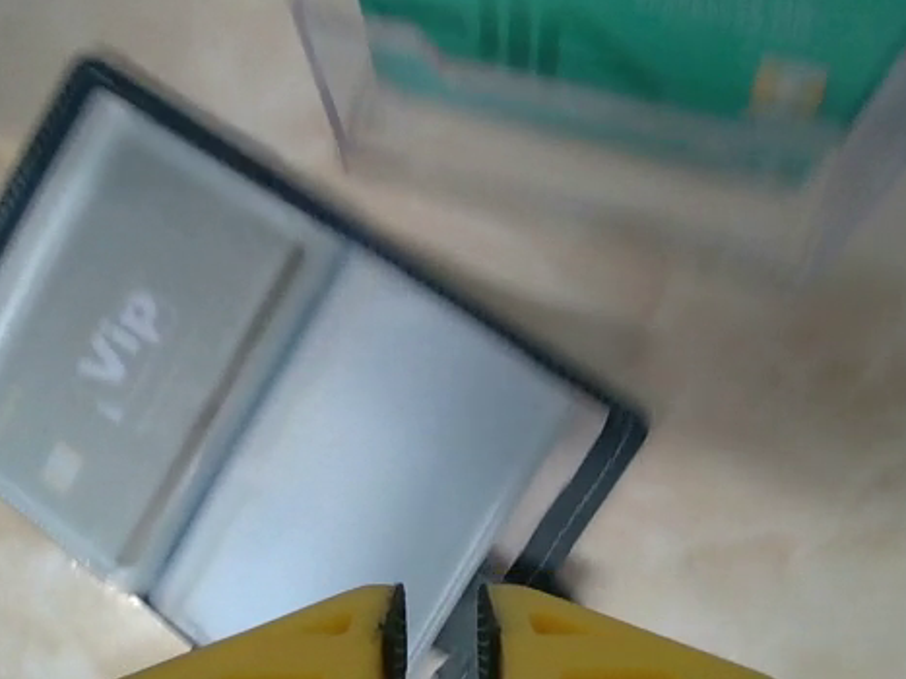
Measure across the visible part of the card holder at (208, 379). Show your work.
Actual span ≈ 9.9 cm
Edge pixels: (128, 591), (372, 234)
Span in pixels = sqrt((372 - 128)^2 + (591 - 234)^2) = 432 px
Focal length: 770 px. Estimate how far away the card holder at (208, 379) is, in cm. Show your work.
Distance = focal length * actual span / span in pixels = 770 * 9.9 / 432 = 17.6 cm
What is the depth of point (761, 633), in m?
0.158
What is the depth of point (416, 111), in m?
0.170
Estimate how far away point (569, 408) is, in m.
0.163
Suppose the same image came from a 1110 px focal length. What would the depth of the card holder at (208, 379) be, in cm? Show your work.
Distance = focal length * actual span / span in pixels = 1110 * 9.9 / 432 = 25.4 cm
